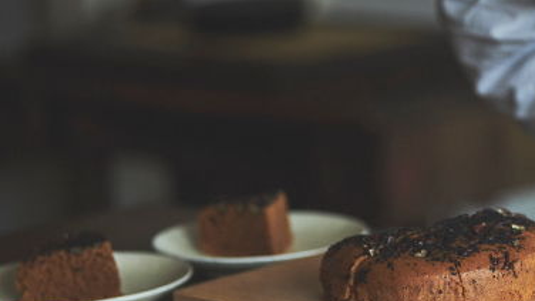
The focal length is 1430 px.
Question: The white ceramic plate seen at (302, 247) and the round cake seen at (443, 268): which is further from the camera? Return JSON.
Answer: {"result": "white ceramic plate"}

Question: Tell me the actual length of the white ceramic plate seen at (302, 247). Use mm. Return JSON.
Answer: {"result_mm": 180}

